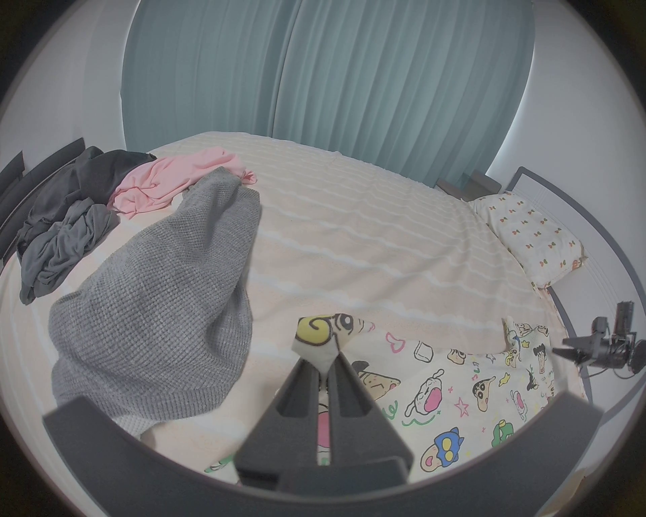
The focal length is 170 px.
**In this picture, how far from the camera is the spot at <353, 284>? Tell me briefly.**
Looks like 22.3 cm.

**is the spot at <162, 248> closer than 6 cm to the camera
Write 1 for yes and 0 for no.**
0

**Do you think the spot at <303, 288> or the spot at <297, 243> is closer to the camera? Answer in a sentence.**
It looks like the spot at <303, 288> is nearer.

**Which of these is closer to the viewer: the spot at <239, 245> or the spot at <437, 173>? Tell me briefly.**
The spot at <239, 245>.

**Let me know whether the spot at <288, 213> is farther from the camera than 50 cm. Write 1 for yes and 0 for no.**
0

